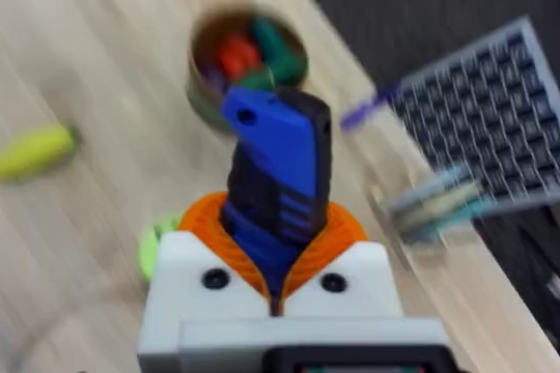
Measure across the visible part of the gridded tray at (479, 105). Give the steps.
Actual span ≈ 62.2 cm
Edge pixels: (455, 53), (531, 204)
Span in pixels = √((531 − 455)² + (204 − 53)²) = 169 px
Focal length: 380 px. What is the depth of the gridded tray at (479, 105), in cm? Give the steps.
Distance from the camera = focal length × actual span / span in pixels = 380 × 62.2 / 169 = 139.9 cm
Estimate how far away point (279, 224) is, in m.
0.162
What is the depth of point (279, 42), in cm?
44.8
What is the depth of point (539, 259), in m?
1.927
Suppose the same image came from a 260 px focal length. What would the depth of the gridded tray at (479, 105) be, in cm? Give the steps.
Distance from the camera = focal length × actual span / span in pixels = 260 × 62.2 / 169 = 95.7 cm
